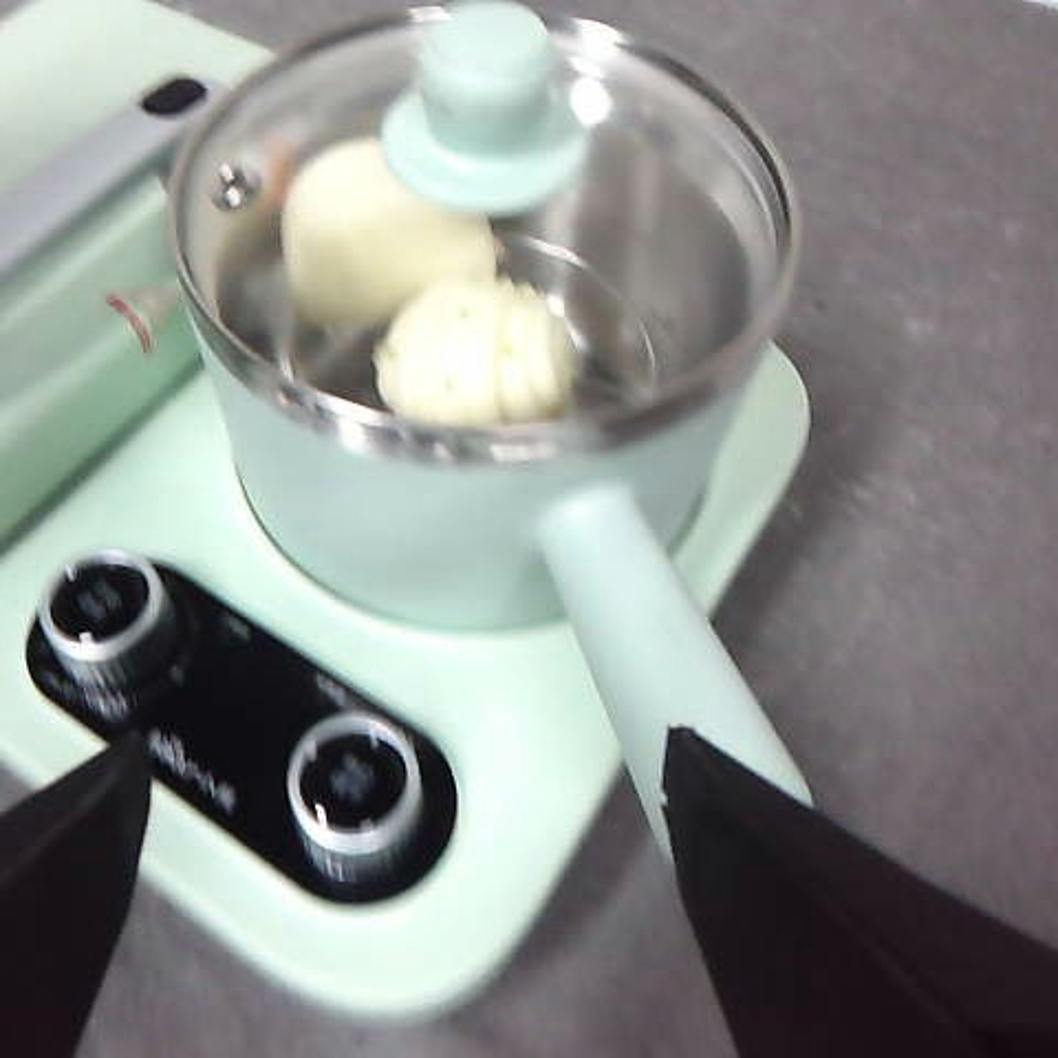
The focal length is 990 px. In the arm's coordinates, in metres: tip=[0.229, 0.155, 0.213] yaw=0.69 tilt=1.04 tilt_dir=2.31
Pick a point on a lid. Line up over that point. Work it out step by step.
Lid: pixel (488, 111)
Going straight down, the gripper lands at: (445, 1024)
Gap right in the image ≈ 0.015 m
Gap up in the image ≈ 0.156 m
Image right, in the arm's axes = (cos(yaw), sin(yaw)) = (cos(0.69), sin(0.69)) = (0.771, 0.637)
Image up, in the arm's axes = (-sin(yaw), cos(yaw)) = (-0.637, 0.771)
Move = gap right · image right + gap up · image up = 0.015 · (0.771, 0.637) + 0.156 · (-0.637, 0.771) = (-0.088, 0.130) m
Goal = tip + move = (0.229, 0.155) + (-0.088, 0.130) = (0.141, 0.285) m
Length of the move = √((-0.088)² + 0.130²) = 0.157 m
Lined up before the move (within 0.02 m)? 0.157 ≥ 0.02, so no
